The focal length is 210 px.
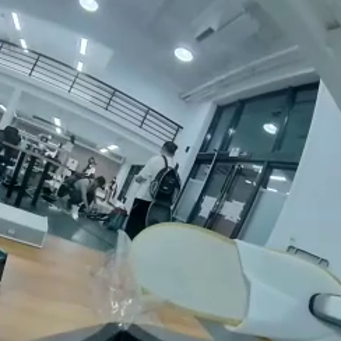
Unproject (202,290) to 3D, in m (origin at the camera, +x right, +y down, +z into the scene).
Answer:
(0.042, 0.136, 0.224)

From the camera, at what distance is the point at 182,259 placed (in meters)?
0.241

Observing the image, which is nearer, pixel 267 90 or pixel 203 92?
pixel 267 90

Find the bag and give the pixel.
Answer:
[122, 281]

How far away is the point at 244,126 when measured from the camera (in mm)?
5713

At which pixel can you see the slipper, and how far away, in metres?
(231, 281), 0.227 metres

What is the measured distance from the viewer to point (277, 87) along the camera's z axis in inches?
200.04

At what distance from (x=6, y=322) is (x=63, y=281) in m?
0.258

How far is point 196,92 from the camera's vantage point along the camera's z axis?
22.795 feet

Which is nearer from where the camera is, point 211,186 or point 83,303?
point 83,303

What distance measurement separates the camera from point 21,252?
0.529 meters

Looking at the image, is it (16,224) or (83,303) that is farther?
(16,224)

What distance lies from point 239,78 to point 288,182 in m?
3.141

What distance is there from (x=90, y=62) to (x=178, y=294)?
7041 millimetres

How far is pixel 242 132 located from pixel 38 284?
582.4cm

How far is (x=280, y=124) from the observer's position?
15.632ft

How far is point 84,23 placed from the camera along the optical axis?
4958mm

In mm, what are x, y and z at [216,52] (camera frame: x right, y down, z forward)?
(1227, -3006, 5383)

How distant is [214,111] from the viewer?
6.860 m
